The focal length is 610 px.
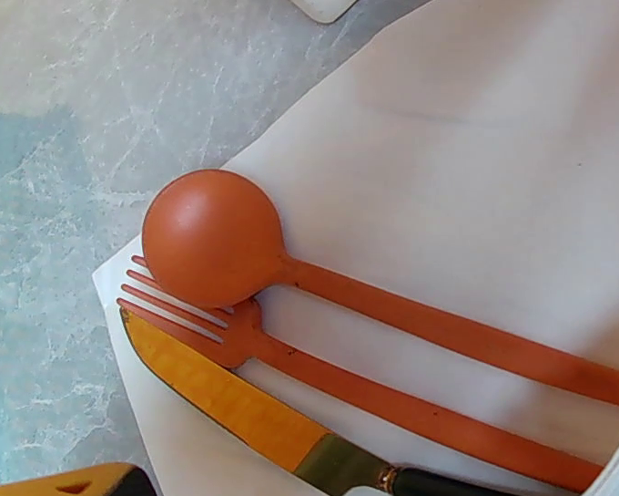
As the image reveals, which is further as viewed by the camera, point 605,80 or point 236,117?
point 236,117

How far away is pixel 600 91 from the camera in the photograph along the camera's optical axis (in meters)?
0.142

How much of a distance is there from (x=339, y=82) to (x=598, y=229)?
9.1cm

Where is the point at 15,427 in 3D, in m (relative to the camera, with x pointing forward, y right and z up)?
(0.232, -0.130, -0.079)

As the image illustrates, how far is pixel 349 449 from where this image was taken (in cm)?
15.1

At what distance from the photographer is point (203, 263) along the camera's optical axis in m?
0.172

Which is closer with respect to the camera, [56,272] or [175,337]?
[175,337]

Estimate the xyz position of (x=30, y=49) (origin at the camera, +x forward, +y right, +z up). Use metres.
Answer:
(0.304, -0.162, 0.106)

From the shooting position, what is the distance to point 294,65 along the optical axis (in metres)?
0.197

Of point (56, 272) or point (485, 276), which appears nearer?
point (485, 276)

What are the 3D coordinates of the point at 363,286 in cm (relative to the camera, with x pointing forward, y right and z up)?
(15.8, 1.4, -1.0)

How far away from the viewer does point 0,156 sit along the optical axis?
289mm

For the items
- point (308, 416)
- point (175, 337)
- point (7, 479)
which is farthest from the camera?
point (7, 479)

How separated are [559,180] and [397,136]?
48 millimetres

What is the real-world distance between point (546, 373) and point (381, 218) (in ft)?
0.201

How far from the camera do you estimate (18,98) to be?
11.60 inches

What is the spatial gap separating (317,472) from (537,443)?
5.7cm

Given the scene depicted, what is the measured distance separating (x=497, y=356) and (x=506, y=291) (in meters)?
0.017

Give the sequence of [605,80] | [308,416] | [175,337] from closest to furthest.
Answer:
1. [605,80]
2. [308,416]
3. [175,337]

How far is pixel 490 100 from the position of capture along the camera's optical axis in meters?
0.157

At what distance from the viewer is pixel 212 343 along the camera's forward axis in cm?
18.0

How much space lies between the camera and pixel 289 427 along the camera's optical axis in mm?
161

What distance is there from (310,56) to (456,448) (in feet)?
0.423
